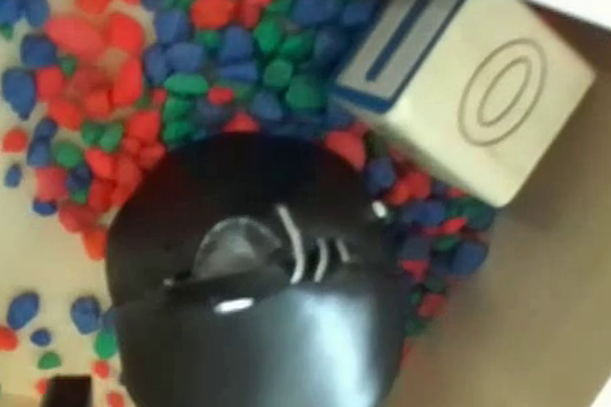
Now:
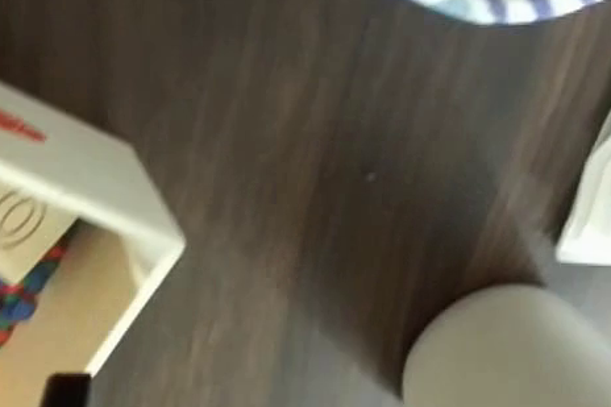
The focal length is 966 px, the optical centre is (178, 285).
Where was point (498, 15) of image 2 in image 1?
out of view
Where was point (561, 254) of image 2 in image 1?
out of view
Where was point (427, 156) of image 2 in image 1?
out of view
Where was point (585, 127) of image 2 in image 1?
out of view
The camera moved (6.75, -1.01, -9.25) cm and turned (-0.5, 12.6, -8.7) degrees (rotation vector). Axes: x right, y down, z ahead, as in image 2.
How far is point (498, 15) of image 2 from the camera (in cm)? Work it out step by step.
In image 1: out of view, so can't triangulate
Estimated depth ≈ 25.5 cm
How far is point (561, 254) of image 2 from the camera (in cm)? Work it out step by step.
In image 1: out of view, so can't triangulate
Estimated depth ≈ 38.4 cm
